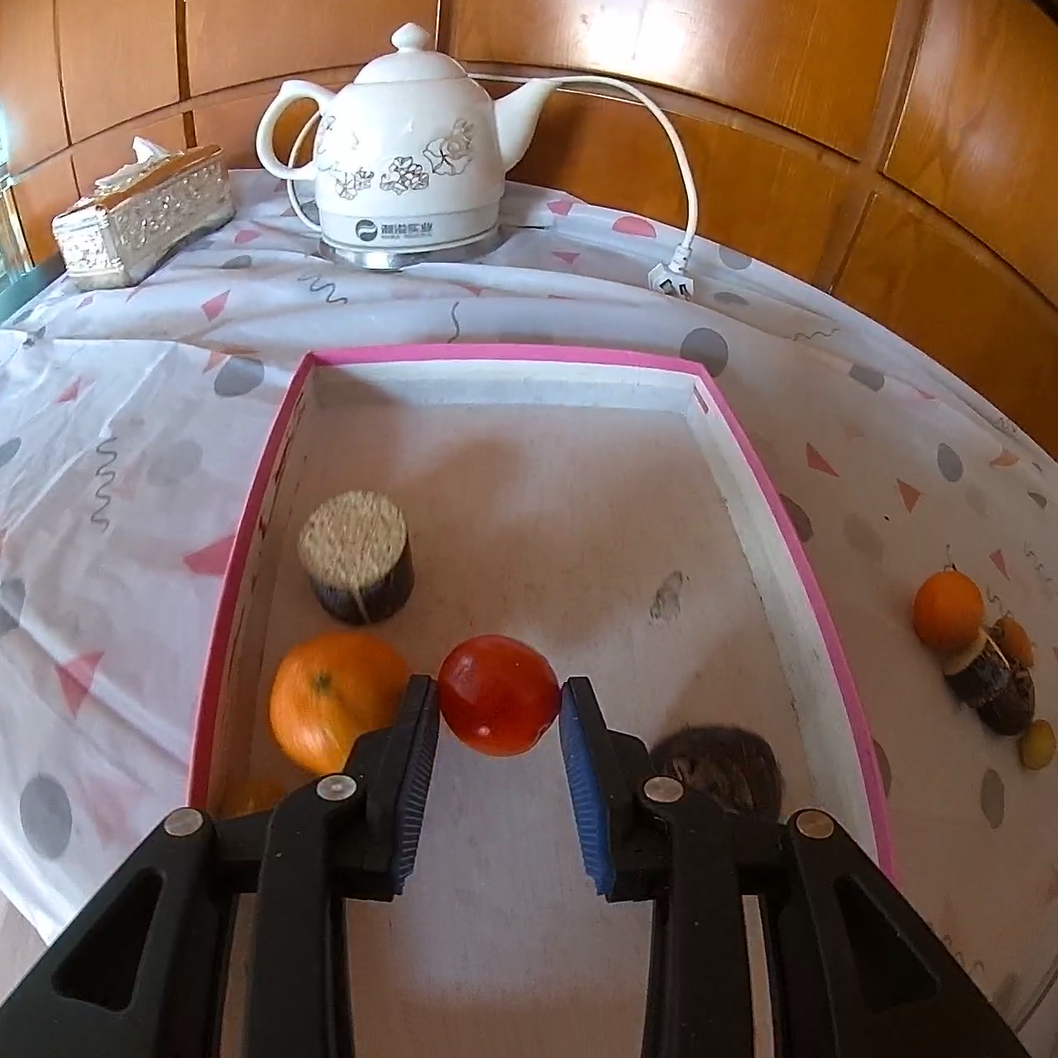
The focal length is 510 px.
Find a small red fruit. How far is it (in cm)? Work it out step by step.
Position in the image: (497, 688)
Edges: (447, 655), (544, 731)
Size in pixels = √((544 - 447)² + (731 - 655)²) = 123 px
True size ≈ 2.9 cm
Depth = focal length × true size / size in pixels = 510 × 2.9 / 123 = 12.0 cm
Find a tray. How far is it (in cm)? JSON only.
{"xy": [590, 504], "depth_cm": 20.0}
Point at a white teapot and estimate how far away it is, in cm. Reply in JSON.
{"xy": [414, 147], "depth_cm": 25.5}
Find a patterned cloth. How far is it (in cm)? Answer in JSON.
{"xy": [58, 594], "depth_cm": 15.8}
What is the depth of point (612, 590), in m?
0.177
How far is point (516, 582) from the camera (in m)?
0.177
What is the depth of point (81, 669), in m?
0.141
